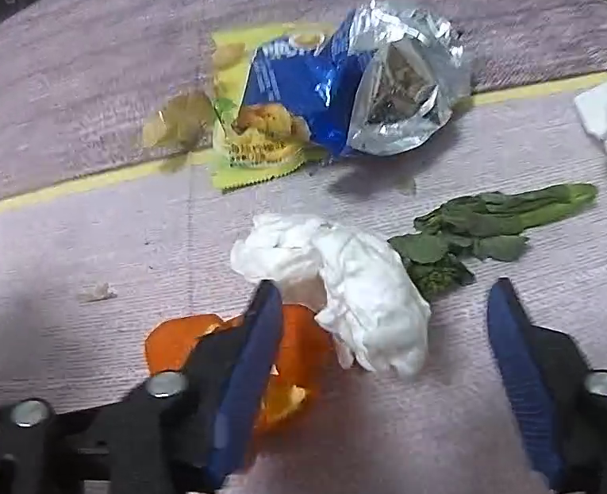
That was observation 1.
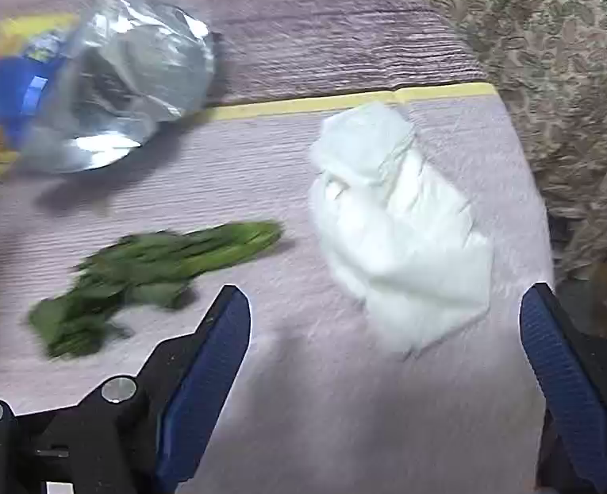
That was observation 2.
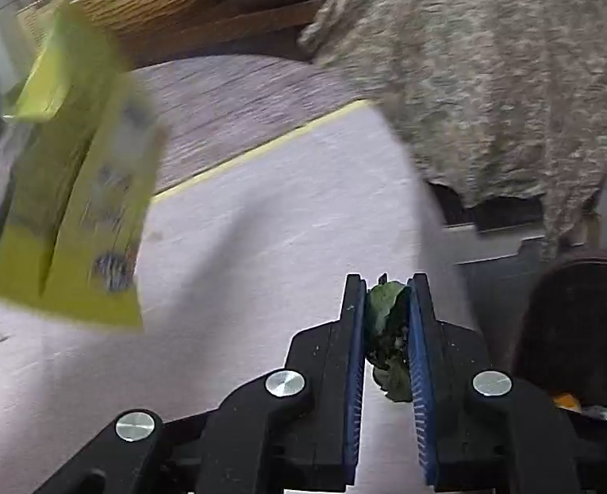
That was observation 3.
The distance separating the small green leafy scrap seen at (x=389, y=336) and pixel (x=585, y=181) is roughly 92.3 cm.
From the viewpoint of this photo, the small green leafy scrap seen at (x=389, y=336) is 12.1 cm away.
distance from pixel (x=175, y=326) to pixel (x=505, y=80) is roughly 70.9 cm
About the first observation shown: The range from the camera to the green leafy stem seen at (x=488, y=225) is 17.8 cm.
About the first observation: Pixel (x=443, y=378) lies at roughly 15.5 cm from the camera.
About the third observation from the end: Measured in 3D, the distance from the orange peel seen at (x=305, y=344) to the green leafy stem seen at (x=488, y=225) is 8.6 cm.
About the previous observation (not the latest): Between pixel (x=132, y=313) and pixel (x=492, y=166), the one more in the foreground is pixel (x=132, y=313).
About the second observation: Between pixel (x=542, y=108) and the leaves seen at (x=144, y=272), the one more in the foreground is the leaves seen at (x=144, y=272).
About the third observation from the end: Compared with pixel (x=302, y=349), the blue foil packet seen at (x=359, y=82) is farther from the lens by 4.7 cm.
